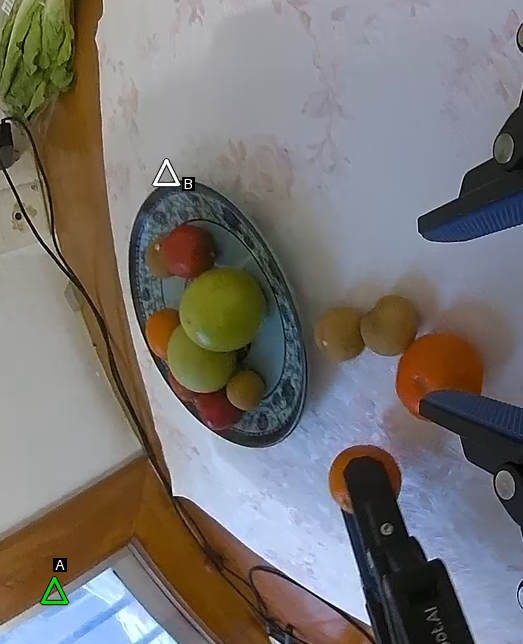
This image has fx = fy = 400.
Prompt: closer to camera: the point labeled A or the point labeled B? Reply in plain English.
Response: Looking at the point labeled A and the point labeled B, what sits nearer the lens is the point labeled B.

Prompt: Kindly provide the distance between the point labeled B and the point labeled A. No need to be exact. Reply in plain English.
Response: In the real scene, the point labeled B and the point labeled A are separated by 53 centimeters, point to point.

